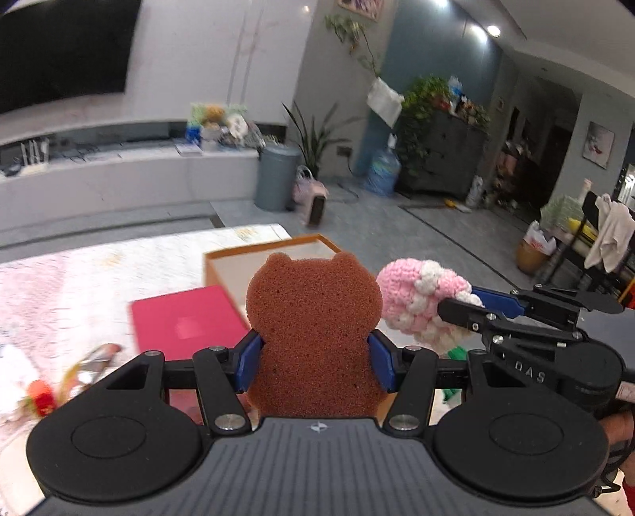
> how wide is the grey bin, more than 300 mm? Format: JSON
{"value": false}
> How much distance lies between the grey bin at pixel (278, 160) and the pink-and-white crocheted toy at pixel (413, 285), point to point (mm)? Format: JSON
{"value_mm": 1573}
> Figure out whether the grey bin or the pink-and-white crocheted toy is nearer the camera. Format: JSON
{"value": "pink-and-white crocheted toy"}
